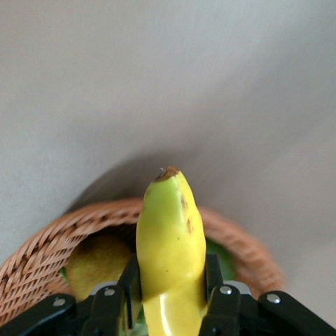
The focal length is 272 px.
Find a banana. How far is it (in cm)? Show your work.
Location: (170, 244)
Opposite edges: (136, 251), (206, 251)
Apparent size = 206 − 136 = 70 px
Real size ≈ 3.6 cm
Distance = focal length × real size / apparent size = 272 × 3.6 / 70 = 14.0 cm
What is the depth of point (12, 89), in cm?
22.1
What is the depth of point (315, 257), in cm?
29.3
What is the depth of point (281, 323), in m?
0.096
